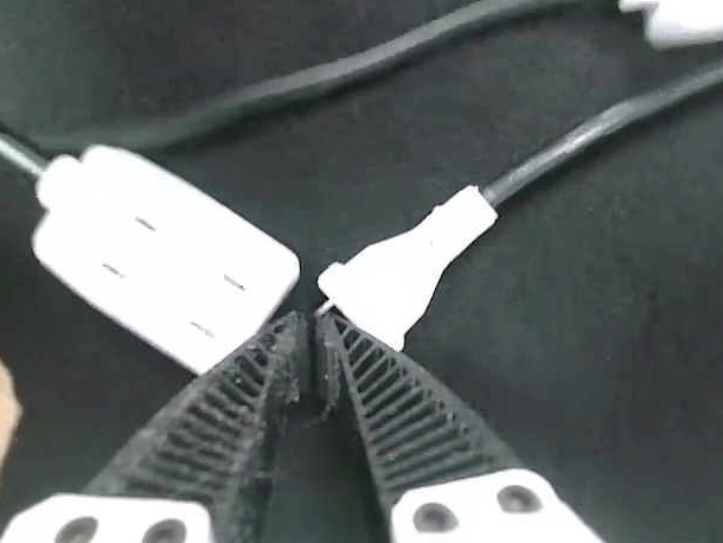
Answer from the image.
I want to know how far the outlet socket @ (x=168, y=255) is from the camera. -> I'd estimate 0.126 m.
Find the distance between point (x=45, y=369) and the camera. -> Estimated at 0.131 m.
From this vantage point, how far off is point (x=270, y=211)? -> Depth: 0.128 m.
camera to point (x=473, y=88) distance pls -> Point (x=473, y=88) sits about 0.124 m away.
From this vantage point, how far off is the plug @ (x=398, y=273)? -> Depth: 0.128 m.
